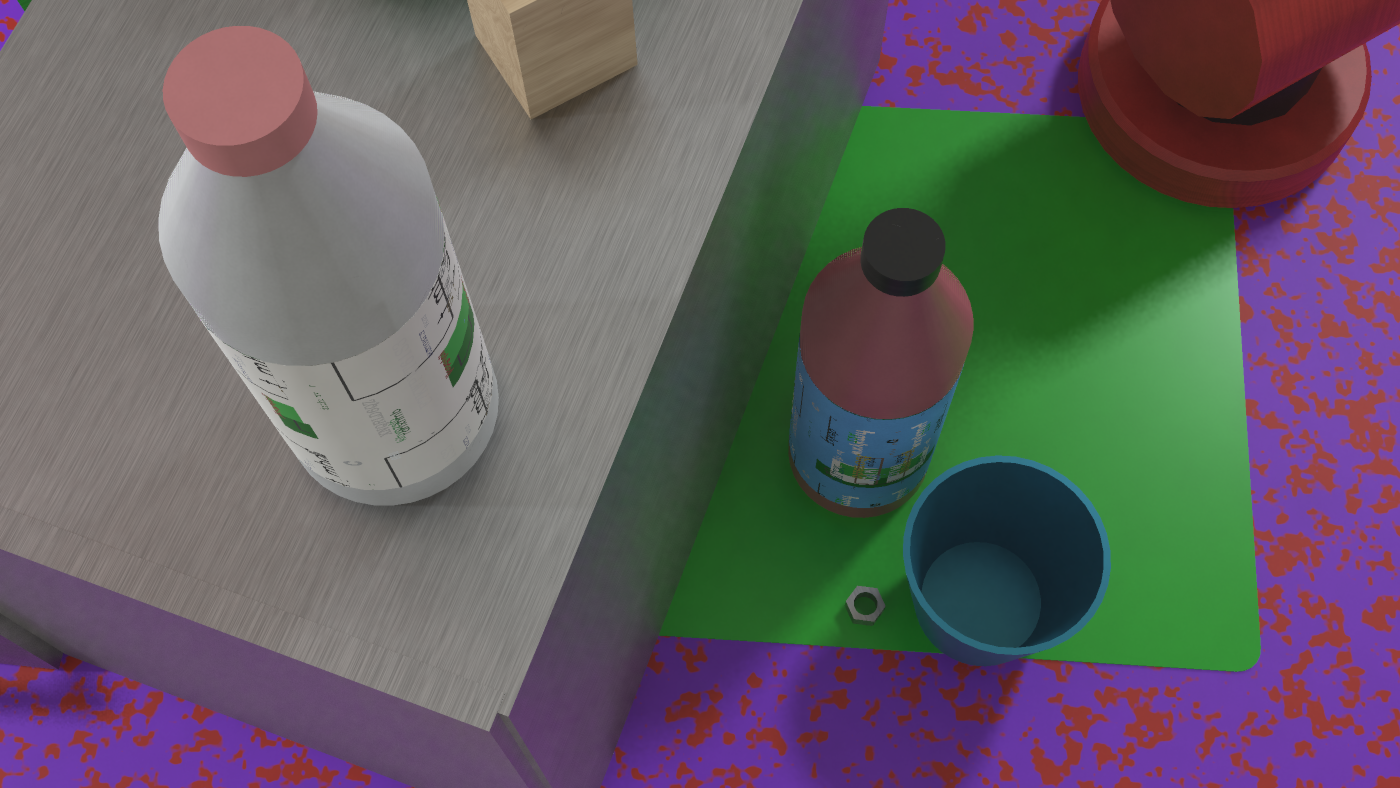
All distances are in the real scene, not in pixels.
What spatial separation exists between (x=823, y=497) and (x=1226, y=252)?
0.819 feet

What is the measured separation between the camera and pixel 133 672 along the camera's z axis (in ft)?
2.38

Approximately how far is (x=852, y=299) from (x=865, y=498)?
0.16 metres

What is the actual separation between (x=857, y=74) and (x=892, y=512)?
0.21 m

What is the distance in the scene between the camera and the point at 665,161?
1.811ft

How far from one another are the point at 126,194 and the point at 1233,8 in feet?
1.53

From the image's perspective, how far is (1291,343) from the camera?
2.686 feet

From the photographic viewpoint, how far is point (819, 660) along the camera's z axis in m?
0.76

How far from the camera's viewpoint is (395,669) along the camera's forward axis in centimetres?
48.7

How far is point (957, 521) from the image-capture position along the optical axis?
29.67 inches

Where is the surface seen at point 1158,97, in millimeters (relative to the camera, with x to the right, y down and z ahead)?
(232, -150, 832)

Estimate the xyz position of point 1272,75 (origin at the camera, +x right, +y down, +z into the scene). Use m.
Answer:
(0.254, -0.141, 0.731)

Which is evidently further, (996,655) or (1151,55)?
(1151,55)

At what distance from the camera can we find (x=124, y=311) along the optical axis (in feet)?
1.75

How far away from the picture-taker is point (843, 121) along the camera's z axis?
0.81m

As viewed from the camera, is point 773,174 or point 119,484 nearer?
point 119,484

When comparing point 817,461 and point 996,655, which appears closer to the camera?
point 996,655

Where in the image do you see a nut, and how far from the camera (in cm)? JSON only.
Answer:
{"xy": [872, 596], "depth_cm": 76.6}

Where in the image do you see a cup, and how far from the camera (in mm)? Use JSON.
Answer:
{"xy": [1004, 560], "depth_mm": 773}
